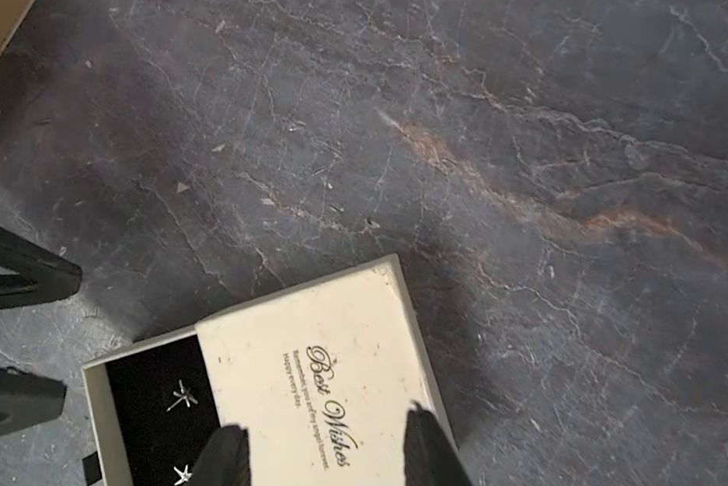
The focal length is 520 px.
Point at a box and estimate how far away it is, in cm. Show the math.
Pixel: (307, 365)
Opposite edges: (101, 474), (431, 373)
Size in pixels = √((431 − 101)² + (474 − 373)²) = 345 px
Actual size ≈ 13.6 cm
Distance from the camera = focal length × actual size / size in pixels = 520 × 13.6 / 345 = 20.5 cm
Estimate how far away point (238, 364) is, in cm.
19.6
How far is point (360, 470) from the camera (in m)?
0.184
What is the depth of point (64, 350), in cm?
24.9
